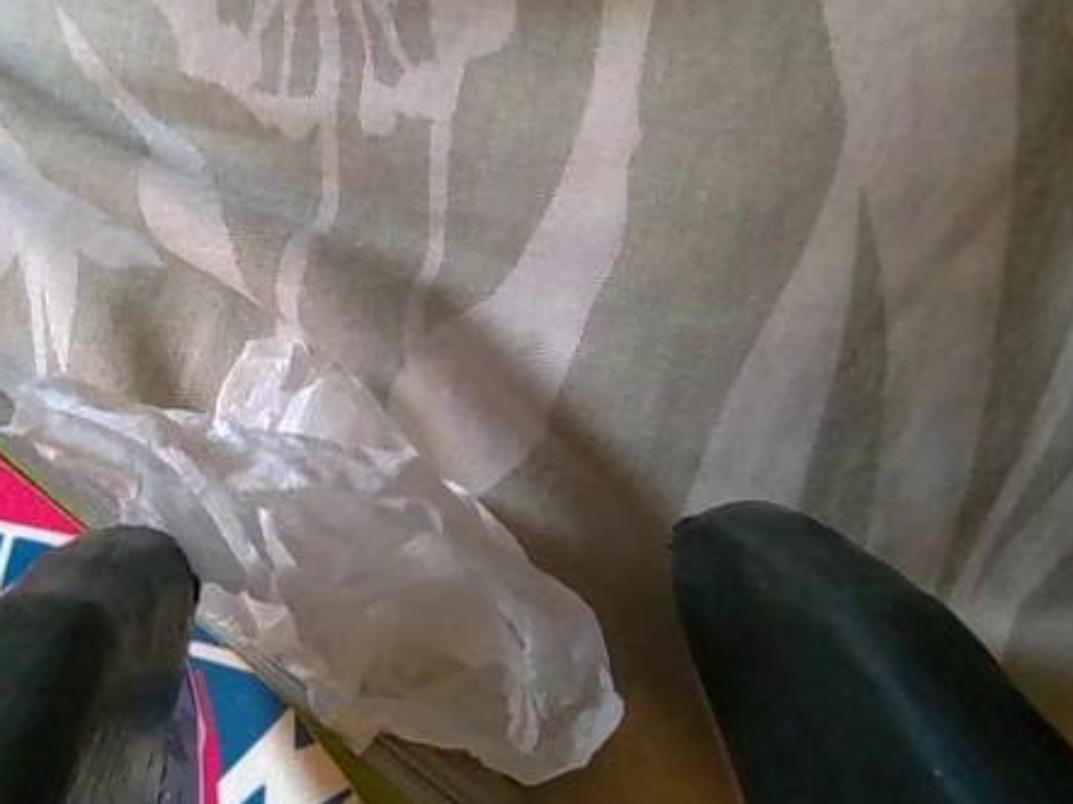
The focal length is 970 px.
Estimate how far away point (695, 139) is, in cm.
10.2
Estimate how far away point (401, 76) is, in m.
0.12
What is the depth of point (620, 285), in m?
0.11
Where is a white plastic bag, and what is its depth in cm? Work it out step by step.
Location: (350, 564)
Endpoints: (239, 643), (418, 458)
Span in the image = √((418 - 239)² + (643 - 458)²) = 257 px
Physical span ≈ 3.0 cm
Depth = focal length · physical span / span in the image = 970 · 3.0 / 257 = 11.3 cm
